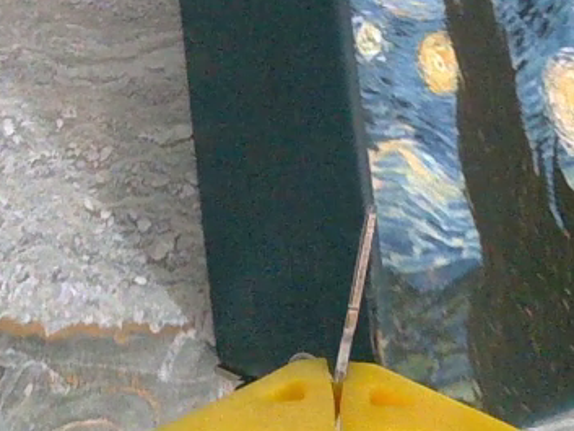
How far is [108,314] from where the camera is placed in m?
0.16

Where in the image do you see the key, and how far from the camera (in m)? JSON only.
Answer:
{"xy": [356, 291], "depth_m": 0.101}

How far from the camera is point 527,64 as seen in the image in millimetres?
123

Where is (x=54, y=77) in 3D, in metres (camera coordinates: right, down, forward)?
(-0.055, -0.033, 0.153)

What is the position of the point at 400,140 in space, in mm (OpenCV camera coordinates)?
(19, -13, 106)

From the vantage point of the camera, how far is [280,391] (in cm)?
8.4

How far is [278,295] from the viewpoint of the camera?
0.13 metres

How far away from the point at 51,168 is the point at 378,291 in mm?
88

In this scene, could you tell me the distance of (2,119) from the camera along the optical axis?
14.7cm

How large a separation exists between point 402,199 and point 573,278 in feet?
0.15

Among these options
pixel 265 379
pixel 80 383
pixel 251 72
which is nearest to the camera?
pixel 265 379

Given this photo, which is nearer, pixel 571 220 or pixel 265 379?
pixel 265 379

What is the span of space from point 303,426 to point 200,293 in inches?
3.80

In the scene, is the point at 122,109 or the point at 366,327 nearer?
the point at 366,327

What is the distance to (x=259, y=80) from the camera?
5.10 inches

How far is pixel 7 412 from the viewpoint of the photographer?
0.475ft

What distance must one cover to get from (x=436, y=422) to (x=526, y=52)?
0.08 meters

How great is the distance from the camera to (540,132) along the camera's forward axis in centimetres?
12.4
